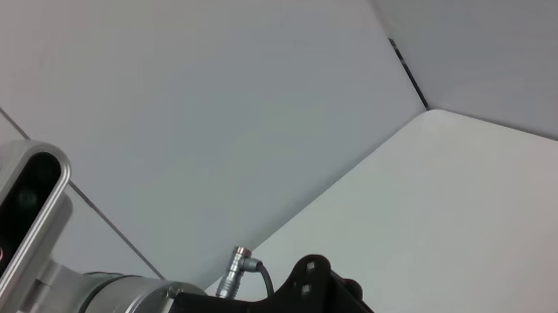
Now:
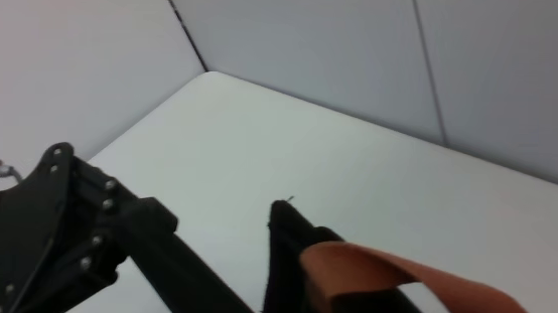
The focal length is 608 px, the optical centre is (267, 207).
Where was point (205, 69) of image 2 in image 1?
[427, 107]
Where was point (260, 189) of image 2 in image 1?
[498, 243]
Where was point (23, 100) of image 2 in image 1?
[248, 150]
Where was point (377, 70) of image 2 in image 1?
out of view
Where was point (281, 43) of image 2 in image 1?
[522, 76]
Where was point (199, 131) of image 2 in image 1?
[423, 175]
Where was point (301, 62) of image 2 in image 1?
[548, 96]
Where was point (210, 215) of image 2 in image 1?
[438, 272]
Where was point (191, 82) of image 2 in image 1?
[412, 122]
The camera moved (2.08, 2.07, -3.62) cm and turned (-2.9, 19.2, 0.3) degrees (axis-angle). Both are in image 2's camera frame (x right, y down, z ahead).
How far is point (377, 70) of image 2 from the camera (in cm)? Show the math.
In image 1: out of view, so can't triangulate
Estimated depth ≈ 54.8 cm
